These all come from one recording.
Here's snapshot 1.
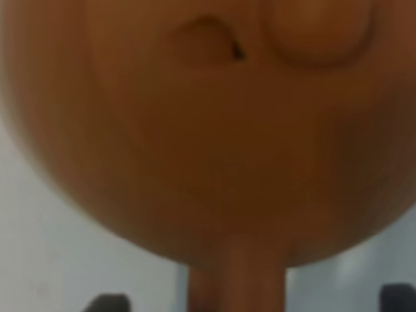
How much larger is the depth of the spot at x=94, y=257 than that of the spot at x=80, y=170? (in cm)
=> 5.7 cm.
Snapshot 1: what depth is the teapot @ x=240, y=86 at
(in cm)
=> It's 8.5 cm away.
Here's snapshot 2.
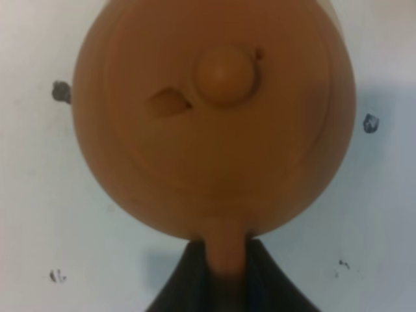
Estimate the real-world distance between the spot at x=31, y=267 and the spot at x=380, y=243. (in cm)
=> 17.3 cm or so.
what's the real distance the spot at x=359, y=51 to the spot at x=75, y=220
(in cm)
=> roughly 15.1 cm
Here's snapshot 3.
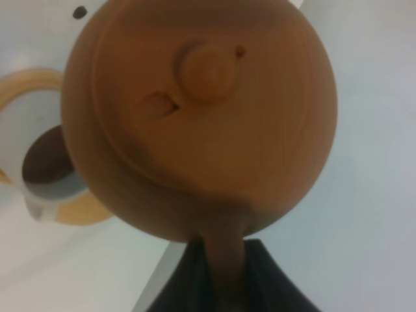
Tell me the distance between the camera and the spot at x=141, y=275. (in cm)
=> 40.4 cm, roughly.
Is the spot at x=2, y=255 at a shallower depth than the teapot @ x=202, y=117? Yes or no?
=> No
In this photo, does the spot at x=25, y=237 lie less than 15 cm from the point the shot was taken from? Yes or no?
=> No
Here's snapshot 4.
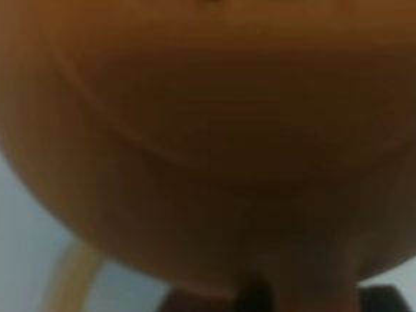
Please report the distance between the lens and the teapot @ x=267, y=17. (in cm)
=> About 11.1 cm from the camera.
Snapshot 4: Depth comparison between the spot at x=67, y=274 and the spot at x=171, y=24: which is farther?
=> The spot at x=67, y=274 is the more distant one.
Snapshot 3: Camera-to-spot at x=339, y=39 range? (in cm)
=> Estimated at 37.3 cm.
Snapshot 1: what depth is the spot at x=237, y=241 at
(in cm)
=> Its depth is about 9.6 cm.
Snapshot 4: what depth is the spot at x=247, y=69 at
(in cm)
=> That's 11.1 cm.
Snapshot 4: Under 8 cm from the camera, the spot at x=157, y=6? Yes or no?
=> No
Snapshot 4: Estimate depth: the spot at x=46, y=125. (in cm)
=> 11.9 cm, roughly.
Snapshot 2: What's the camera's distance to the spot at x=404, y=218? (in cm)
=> Maybe 20.4 cm.
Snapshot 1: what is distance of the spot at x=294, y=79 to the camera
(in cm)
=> That's 8.4 cm.
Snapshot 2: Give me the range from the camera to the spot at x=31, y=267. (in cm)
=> 18.8 cm from the camera.
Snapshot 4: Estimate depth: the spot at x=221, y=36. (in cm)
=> Approximately 11.1 cm.
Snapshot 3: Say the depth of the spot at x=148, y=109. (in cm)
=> Looks like 11.5 cm.
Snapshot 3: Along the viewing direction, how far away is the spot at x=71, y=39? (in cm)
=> Maybe 22.5 cm.
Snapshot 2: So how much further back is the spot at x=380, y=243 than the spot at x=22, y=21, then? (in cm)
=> The gap is 4.5 cm.
